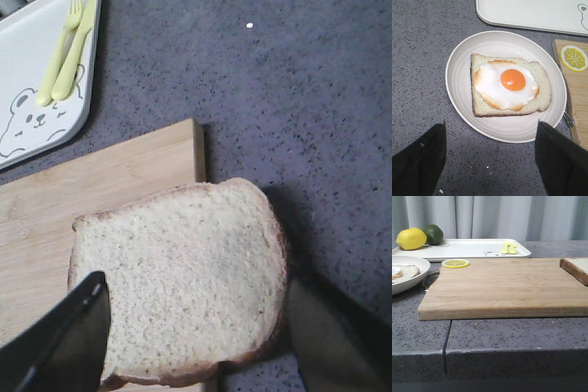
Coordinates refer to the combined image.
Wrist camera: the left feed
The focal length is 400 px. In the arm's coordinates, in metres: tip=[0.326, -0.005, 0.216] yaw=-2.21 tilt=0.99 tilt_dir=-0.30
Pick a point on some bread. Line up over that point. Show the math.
Bread: pixel (180, 269)
Spot straight below the gripper: (305, 353)
Error right in the image ≈ -0.052 m
Error up in the image ≈ 0.042 m
Image right, in the arm's axes = (cos(yaw), sin(yaw)) = (cos(-2.21), sin(-2.21)) = (-0.597, -0.803)
Image up, in the arm's axes = (-sin(yaw), cos(yaw)) = (0.803, -0.597)
Move = error right * image right + error up * image up = -0.052 * (-0.597, -0.803) + 0.042 * (0.803, -0.597) = (0.065, 0.017) m
Goal = tip + move = (0.326, -0.005) + (0.065, 0.017) = (0.391, 0.012) m
Length of the move = sqrt(0.065^2 + 0.017^2) = 0.067 m
Lined up before the move (within 0.02 m)? 0.067 >= 0.02, so no
